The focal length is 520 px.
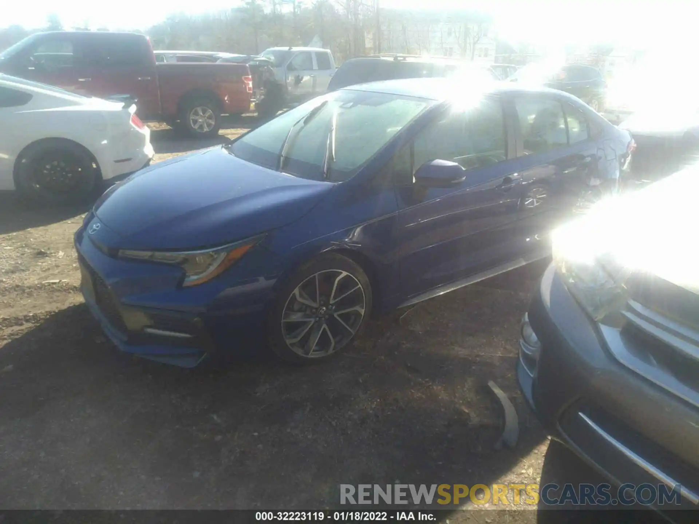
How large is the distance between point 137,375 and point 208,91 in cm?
867

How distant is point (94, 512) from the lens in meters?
2.17

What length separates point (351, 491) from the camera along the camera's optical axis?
7.61ft

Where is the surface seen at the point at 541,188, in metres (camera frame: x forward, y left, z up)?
(3.95, -1.45, 0.55)

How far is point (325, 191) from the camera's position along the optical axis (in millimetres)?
3008

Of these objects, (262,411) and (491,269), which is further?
(491,269)

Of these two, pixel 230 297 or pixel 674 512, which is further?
pixel 230 297

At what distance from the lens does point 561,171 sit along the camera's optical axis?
13.4 ft

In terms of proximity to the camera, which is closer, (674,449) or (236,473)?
(674,449)

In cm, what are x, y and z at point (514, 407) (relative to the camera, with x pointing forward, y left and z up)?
(285, -90, -79)

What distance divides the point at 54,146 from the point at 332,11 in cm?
3119

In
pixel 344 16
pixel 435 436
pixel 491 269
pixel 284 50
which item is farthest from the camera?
pixel 344 16

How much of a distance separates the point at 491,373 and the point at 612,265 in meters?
1.17

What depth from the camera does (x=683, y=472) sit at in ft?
5.43

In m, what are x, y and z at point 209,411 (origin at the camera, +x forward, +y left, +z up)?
(2.75, 0.74, -0.78)

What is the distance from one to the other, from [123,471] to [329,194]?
1.73 m

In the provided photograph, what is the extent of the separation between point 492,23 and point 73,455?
46.9 m

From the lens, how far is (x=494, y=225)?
368 centimetres

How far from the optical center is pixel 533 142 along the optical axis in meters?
3.97

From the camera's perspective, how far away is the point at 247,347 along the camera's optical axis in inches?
111

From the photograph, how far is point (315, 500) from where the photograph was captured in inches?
89.2

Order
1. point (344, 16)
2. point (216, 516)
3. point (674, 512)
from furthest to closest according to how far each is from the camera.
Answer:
1. point (344, 16)
2. point (216, 516)
3. point (674, 512)

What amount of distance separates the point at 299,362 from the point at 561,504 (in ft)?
4.94
